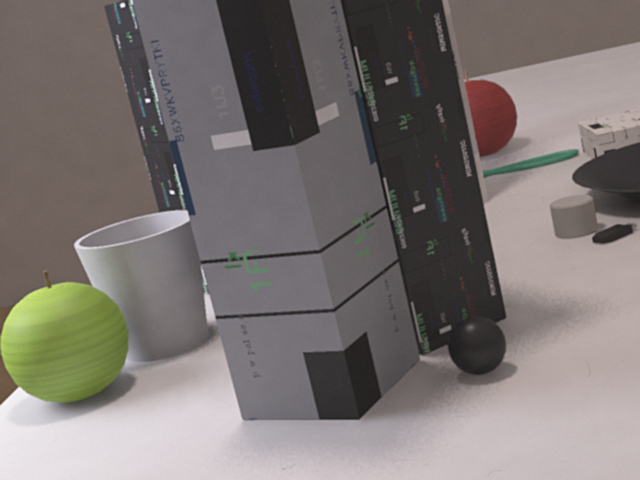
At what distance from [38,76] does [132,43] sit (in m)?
3.15

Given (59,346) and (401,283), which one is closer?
(401,283)

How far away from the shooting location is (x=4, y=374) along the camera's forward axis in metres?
3.23

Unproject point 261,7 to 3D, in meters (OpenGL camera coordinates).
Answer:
(-0.025, 0.101, -0.510)

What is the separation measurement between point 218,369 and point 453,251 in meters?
0.16

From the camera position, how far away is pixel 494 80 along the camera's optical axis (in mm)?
1624

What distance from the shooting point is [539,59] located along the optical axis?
3.74 m

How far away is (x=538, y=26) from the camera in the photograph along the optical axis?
3.72 m

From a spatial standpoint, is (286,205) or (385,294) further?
(385,294)

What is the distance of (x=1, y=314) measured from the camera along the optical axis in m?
3.94

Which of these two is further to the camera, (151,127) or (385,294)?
(151,127)

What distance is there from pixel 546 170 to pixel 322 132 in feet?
1.58

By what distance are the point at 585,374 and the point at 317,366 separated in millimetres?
125

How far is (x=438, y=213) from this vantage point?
617 millimetres

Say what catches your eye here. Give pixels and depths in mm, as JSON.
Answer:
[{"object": "plug", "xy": [613, 233], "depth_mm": 741}, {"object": "ball", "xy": [477, 345], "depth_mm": 560}]

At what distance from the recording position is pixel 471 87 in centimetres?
108.2

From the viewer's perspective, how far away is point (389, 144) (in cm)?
59.7

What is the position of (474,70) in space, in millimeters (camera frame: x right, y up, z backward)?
(495, 543, -3761)
